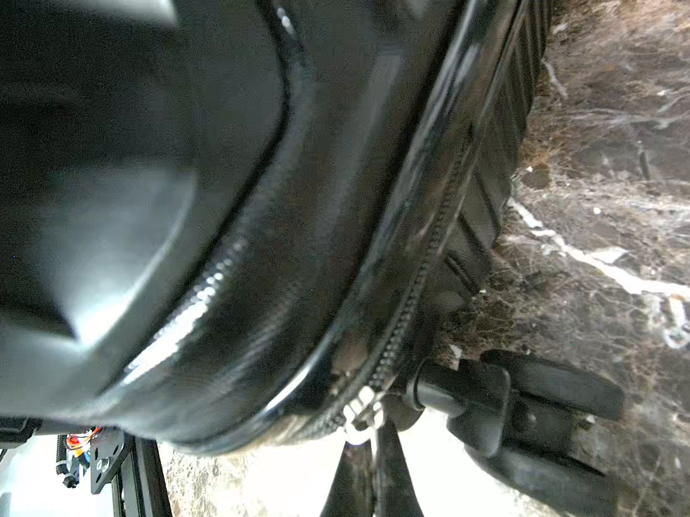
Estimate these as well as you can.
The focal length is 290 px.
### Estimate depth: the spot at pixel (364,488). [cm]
6.6 centimeters

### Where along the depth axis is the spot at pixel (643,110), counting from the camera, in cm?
15.2 centimeters

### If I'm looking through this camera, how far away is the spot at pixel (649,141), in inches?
5.7 inches

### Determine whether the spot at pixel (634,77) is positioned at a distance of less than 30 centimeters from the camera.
Yes

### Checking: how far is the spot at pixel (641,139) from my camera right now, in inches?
5.8 inches

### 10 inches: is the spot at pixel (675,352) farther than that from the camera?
No

